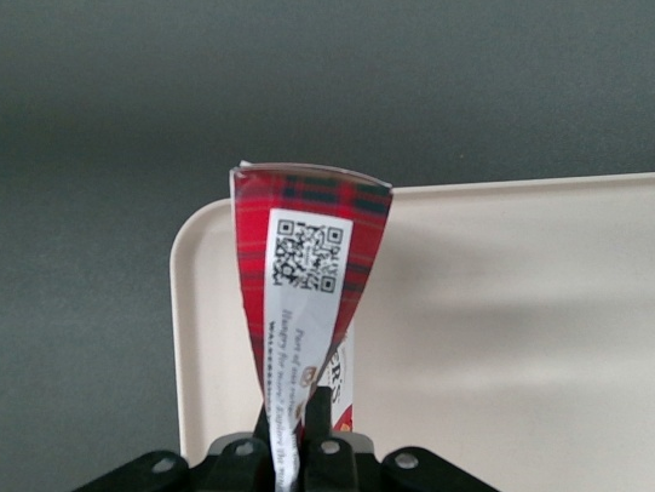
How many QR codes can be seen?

There is one QR code.

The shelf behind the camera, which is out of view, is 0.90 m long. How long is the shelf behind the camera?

0.90 m

What is the true 3D distance from the tray near (521, 360) to the tartan-red box near (306, 262) in centimeters? Leave out the unit.

19.0

I want to know how far the spot at (630, 26) is from the camera. Measure in centimeters. Leave out the unit.

27.2

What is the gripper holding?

A red tartan package

what is distance of the spot at (369, 418) to the camera
Measure in centimeters. Leave out the unit.

24.8

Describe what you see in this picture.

A black gripper holds a red tartan package with a white printed strip, in front of a cream tray with rounded corners on a dark grey surface.

Which sits in front relative to the camera, the tray near (521, 360) or the tartan-red box near (306, 262)?

tartan-red box

